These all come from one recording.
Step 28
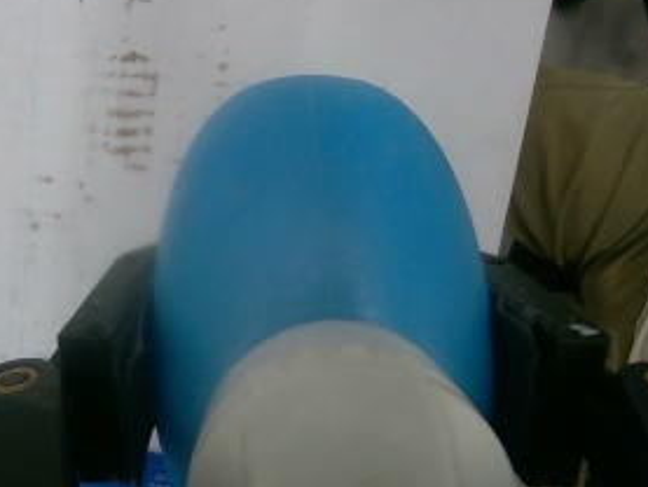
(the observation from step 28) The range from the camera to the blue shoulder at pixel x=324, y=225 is 82 mm.
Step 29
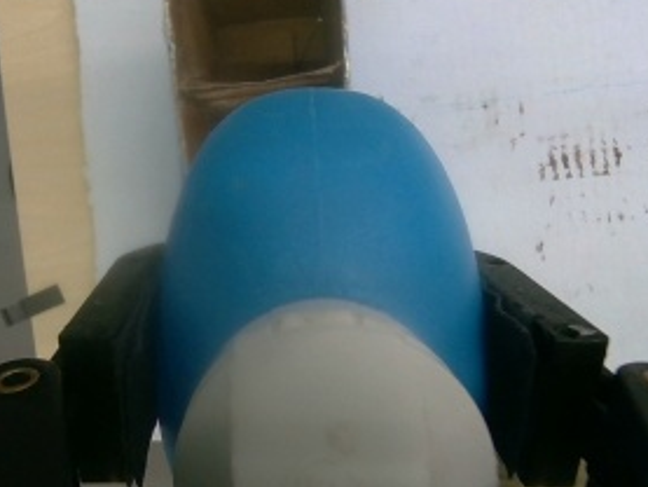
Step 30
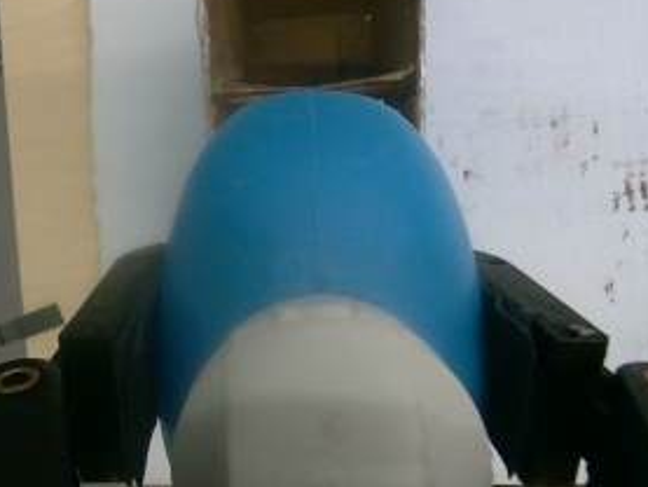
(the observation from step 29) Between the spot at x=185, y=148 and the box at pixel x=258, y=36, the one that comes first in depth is the spot at x=185, y=148.
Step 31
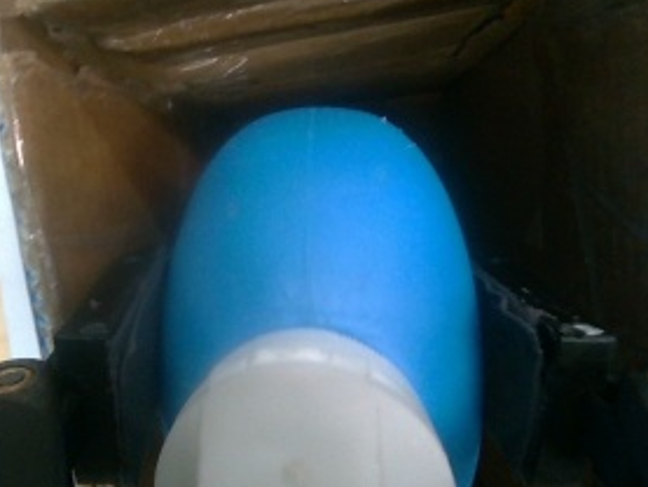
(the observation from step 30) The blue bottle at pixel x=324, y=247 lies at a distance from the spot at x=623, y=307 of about 433 mm.
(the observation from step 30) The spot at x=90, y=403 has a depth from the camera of 69 mm.
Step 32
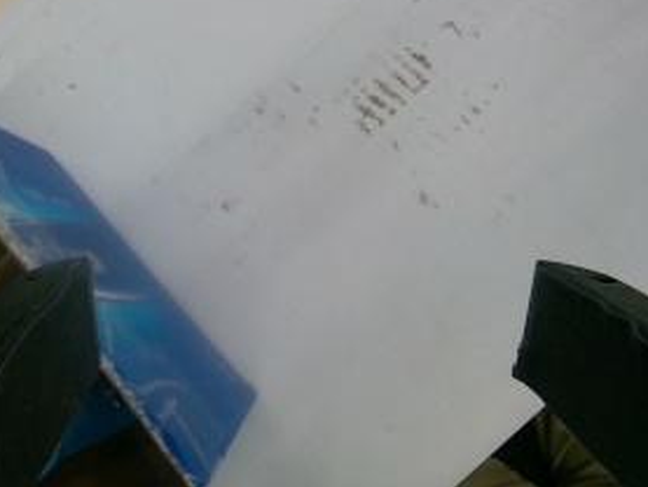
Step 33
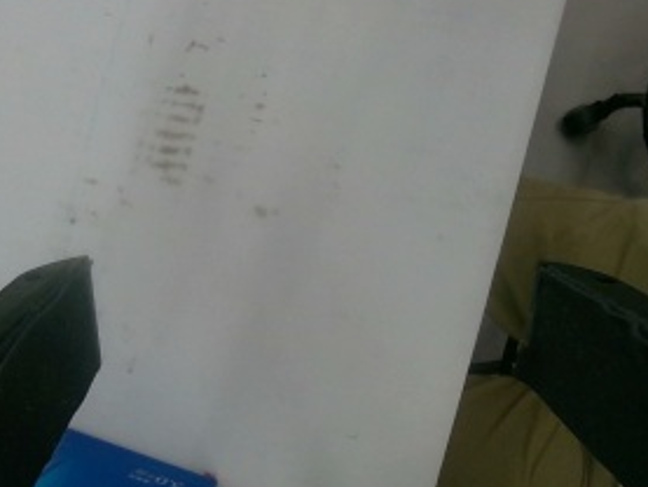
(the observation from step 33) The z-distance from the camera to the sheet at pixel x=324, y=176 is 358 mm.
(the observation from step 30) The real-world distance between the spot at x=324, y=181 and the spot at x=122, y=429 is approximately 49 mm.
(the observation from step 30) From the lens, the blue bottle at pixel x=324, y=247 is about 78 mm away.
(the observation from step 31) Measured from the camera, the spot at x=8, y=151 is 75 mm away.
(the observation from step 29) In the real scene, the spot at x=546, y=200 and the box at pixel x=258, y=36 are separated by 300 mm, point to point.
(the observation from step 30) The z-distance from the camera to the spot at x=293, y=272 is 76 mm.
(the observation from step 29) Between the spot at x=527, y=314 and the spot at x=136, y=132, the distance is 451 mm.
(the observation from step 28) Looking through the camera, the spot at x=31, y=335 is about 319 mm away.
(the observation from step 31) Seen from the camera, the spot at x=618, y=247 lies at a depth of 96 mm.
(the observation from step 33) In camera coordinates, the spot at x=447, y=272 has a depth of 357 mm.
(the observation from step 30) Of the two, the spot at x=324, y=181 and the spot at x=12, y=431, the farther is the spot at x=324, y=181.
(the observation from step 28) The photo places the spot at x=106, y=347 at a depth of 69 mm.
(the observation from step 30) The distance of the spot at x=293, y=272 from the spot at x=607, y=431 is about 48 mm.
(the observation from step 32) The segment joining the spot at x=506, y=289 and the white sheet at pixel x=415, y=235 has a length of 74 mm.
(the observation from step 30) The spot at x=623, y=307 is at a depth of 437 mm.
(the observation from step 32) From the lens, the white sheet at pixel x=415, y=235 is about 379 mm away.
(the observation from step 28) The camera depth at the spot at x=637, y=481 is 66 mm.
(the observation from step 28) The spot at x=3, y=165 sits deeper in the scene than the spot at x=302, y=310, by 226 mm.
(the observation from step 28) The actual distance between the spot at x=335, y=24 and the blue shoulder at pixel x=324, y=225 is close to 256 mm.
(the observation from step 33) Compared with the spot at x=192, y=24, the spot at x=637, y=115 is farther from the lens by 665 mm.
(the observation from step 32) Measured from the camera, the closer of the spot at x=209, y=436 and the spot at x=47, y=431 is the spot at x=47, y=431.
